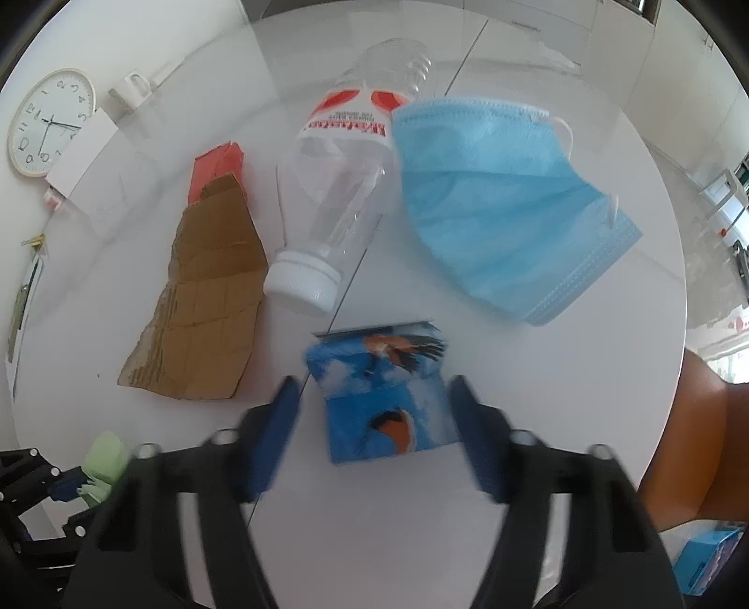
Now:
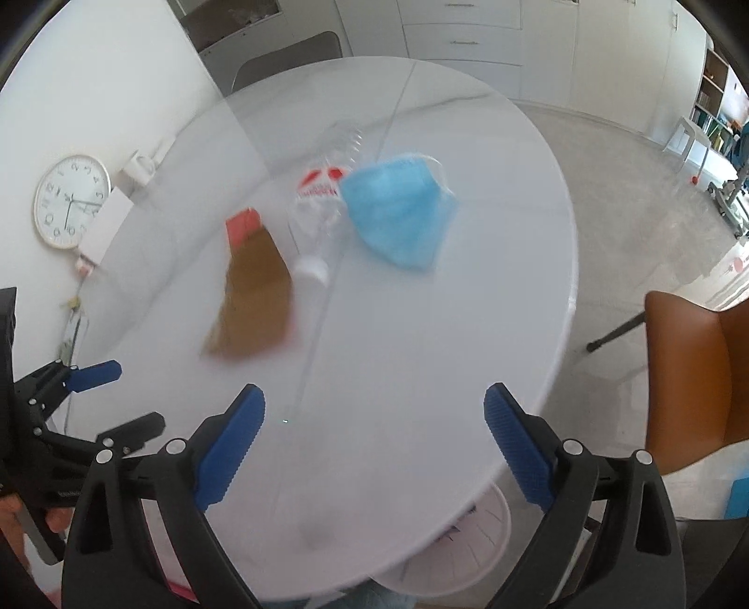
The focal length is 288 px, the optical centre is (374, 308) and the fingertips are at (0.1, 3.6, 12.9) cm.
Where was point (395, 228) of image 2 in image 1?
[489, 230]
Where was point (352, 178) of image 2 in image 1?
[422, 112]
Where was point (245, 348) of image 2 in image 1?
[183, 378]
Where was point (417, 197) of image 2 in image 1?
[549, 189]
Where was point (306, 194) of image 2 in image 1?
[324, 125]
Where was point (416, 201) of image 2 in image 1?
[544, 195]
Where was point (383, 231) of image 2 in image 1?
[463, 230]
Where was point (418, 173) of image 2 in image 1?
[544, 143]
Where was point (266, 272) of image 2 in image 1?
[229, 255]
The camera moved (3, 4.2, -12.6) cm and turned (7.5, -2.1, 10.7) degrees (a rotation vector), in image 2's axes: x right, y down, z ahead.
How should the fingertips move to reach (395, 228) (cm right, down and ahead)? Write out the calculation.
Match in image 1: (489, 230)
Lens distortion: small
With the camera's turn undone = (489, 230) rotated by (-7.5, 2.1, -10.7) degrees = (485, 248)
Disparity in x = 485 - 395 = 90 px
Pixels from centre = 485 - 374 = 111 px
Depth = (focal length * move right - pixels from centre * move ahead) / disparity = (288 * 3 - 111 * (-12.6)) / 90 = (864 - (-1398.6)) / 90 = 2262.6 / 90 = 25.1 cm
Right of the camera: about 1.9 cm
Down from the camera: about -7.2 cm
Offset = (right, down, depth) - fingertips = (1.9, -7.2, 25.1) - (0.1, 3.6, 12.9) = (1.8, -10.8, 12.2) cm
Between the fingers? no
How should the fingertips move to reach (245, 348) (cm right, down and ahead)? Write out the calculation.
Match in image 1: (183, 378)
Lens distortion: too large to triangulate
Depth by eye: about 25.7 cm
Right of the camera: about -12.5 cm
Down from the camera: about 3.9 cm
Offset = (right, down, depth) - fingertips = (-12.5, 3.9, 25.7) - (0.1, 3.6, 12.9) = (-12.6, 0.3, 12.8) cm
Between the fingers? no
